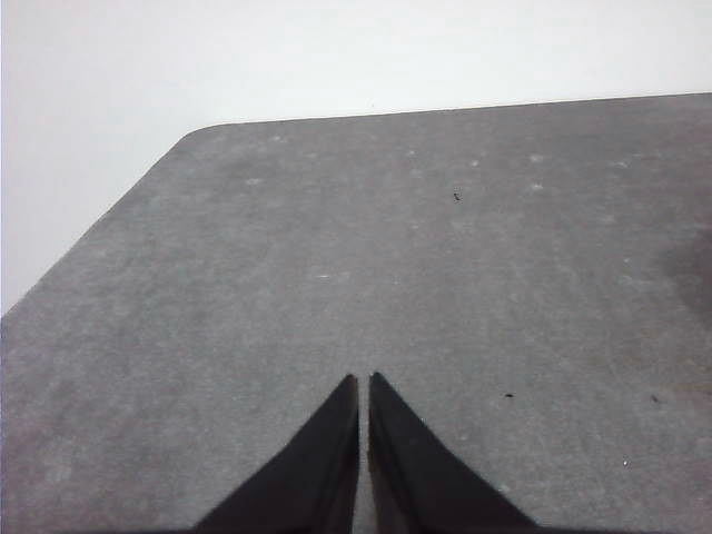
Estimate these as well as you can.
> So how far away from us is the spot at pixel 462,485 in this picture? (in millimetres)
About 75 millimetres.
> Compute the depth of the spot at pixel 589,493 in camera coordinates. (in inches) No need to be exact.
Depth: 9 inches.
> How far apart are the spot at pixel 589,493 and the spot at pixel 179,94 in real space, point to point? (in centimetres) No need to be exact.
My estimate is 68 centimetres.
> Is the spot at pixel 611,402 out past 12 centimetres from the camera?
Yes
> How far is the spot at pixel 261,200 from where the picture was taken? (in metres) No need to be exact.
Approximately 0.50 metres.
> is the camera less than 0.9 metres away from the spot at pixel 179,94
Yes
